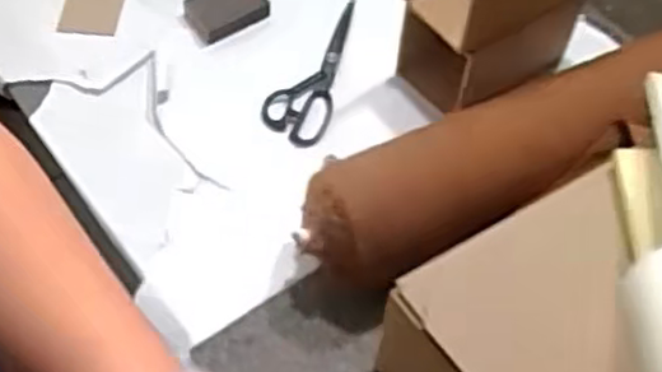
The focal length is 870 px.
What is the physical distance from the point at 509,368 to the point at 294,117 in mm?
449

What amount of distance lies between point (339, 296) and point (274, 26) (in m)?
0.41

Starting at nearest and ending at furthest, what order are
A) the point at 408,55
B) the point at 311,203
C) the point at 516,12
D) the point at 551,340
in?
the point at 551,340, the point at 311,203, the point at 516,12, the point at 408,55

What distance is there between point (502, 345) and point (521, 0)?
1.351 feet

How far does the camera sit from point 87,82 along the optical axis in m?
1.07

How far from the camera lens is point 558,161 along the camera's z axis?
3.100 feet

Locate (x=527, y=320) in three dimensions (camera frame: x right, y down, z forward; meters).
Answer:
(0.159, 0.110, 0.725)

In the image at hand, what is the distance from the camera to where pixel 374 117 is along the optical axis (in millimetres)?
1043

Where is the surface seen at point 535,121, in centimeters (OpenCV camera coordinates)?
(21.1, -6.6, 93.8)

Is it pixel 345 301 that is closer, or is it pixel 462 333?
pixel 462 333

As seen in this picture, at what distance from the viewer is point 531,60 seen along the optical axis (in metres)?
1.07

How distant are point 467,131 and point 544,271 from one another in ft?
0.80

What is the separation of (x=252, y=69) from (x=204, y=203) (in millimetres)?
203

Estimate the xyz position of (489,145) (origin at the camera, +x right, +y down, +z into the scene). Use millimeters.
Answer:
(165, -42, 943)

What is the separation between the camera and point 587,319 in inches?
28.10

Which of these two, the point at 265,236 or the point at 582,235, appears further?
the point at 265,236

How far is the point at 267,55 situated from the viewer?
111.7 centimetres

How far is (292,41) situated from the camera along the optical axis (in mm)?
1128

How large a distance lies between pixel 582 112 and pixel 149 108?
49.4 cm

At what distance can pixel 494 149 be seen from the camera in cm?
94.4

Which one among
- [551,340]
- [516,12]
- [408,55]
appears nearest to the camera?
[551,340]

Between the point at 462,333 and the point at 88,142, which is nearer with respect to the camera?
the point at 462,333

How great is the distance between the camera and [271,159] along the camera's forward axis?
1.04 m
